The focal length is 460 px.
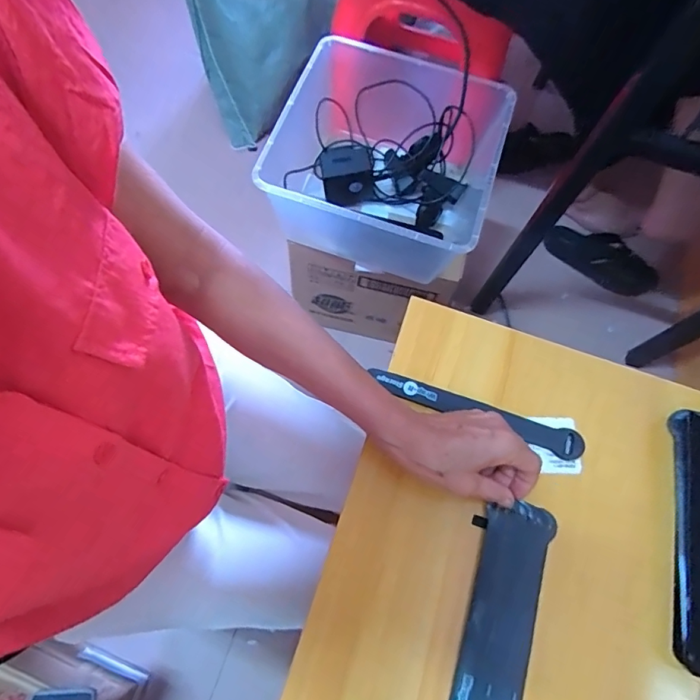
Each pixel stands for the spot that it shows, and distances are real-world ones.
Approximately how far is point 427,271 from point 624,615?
0.461m

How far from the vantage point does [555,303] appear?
3.634ft

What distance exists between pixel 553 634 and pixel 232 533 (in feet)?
0.982

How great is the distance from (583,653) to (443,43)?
1244 millimetres

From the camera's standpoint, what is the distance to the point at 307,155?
0.724m

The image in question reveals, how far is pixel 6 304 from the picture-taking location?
7.22 inches

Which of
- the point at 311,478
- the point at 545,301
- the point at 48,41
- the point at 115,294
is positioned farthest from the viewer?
the point at 545,301

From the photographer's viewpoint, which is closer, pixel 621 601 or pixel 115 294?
pixel 115 294

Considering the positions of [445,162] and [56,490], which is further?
[445,162]

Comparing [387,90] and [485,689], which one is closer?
[485,689]

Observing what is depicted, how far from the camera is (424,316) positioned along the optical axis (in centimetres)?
46.5

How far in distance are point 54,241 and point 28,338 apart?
0.142 ft

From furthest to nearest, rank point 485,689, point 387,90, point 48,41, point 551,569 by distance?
point 387,90
point 551,569
point 485,689
point 48,41

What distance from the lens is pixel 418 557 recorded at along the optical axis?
39.3 centimetres

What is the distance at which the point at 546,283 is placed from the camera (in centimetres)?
111.2

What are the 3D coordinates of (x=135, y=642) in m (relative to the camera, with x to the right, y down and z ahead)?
(-0.357, 0.485, 0.759)

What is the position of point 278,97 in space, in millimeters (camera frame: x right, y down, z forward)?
(-175, -616, 1124)

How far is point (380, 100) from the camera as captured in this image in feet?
2.387

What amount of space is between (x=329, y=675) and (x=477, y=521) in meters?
0.168

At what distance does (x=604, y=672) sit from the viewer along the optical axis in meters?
0.357

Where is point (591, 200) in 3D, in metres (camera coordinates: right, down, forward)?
(0.568, -0.353, 1.104)

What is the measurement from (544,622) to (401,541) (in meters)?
0.125

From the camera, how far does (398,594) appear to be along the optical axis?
38.5cm
